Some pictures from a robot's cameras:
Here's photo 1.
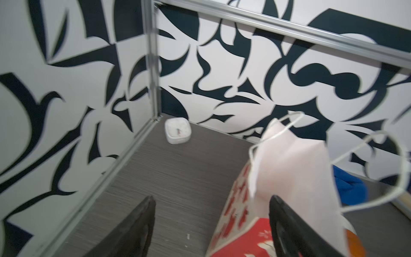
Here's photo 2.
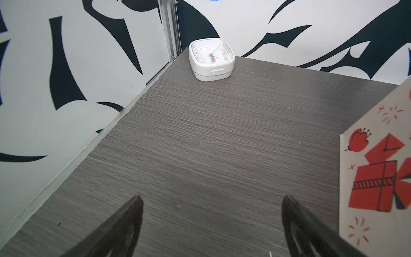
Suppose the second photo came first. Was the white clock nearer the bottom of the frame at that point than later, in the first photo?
no
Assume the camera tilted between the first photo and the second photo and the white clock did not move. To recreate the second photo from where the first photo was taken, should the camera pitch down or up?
down
